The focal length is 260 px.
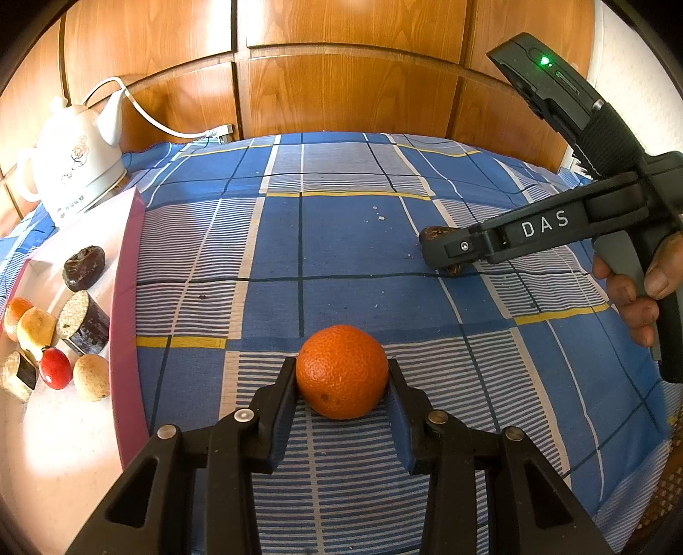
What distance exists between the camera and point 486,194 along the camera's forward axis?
10.73 inches

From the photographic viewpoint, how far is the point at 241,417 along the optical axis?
7.2 cm

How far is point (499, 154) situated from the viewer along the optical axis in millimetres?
415

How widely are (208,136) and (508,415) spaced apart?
49.0cm

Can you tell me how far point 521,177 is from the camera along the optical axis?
0.300 meters

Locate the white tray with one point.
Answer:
[64,448]

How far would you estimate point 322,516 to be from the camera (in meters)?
0.079

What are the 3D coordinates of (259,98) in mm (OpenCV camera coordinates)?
(-132, -330, 327)

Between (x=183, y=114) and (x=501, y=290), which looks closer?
(x=501, y=290)

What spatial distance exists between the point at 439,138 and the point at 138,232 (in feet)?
1.576

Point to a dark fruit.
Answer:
(438, 234)

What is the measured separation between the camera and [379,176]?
0.269m

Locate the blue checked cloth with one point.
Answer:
(342, 239)

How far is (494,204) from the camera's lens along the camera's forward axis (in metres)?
0.258

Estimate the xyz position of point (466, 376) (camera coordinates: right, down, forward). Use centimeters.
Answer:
(6.9, 4.3, 12.6)

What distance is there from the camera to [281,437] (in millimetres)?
74

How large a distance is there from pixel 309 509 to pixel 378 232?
0.619 feet

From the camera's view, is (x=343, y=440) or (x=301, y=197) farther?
(x=301, y=197)

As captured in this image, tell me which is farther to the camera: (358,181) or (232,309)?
(358,181)

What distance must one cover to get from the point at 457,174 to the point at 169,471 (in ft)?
1.258
